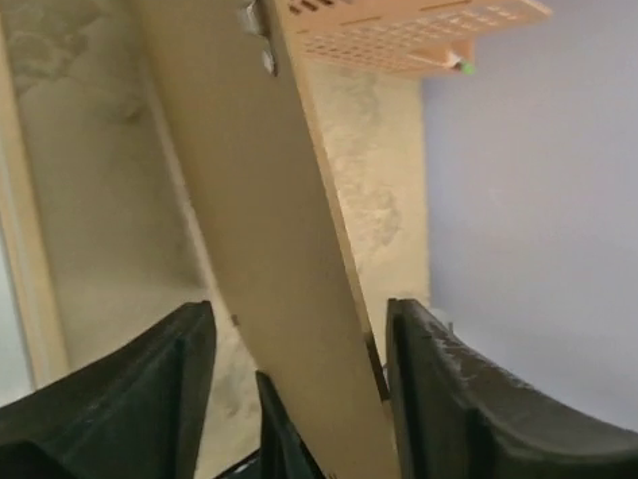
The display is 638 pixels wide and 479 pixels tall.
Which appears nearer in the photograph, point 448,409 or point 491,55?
point 448,409

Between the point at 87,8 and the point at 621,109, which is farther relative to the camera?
the point at 621,109

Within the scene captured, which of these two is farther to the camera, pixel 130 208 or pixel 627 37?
pixel 627 37

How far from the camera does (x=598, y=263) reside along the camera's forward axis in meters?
0.74

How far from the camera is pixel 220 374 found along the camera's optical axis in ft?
1.89

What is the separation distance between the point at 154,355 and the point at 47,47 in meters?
0.39

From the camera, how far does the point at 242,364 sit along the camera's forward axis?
59.5 cm

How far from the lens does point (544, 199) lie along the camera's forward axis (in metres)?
0.77

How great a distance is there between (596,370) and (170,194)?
609 mm

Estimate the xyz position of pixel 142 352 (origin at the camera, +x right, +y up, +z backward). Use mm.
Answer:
(-31, -20, -104)

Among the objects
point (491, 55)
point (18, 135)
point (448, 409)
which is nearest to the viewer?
point (448, 409)

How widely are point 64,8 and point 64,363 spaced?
26.4 centimetres

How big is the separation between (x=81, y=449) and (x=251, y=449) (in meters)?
0.59

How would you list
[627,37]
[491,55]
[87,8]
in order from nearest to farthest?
1. [87,8]
2. [627,37]
3. [491,55]

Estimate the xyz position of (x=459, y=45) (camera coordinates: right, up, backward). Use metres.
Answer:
(0.175, 0.242, -0.705)

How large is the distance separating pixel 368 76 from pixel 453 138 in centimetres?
19.0

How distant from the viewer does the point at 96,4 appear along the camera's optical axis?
0.44 metres

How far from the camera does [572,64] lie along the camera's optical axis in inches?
27.90

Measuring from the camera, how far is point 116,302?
0.48m

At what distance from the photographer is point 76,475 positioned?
6.5 cm

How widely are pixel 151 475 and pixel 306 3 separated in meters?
0.47

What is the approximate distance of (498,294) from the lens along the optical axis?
84.8cm

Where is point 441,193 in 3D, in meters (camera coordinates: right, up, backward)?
(0.185, 0.070, -0.869)
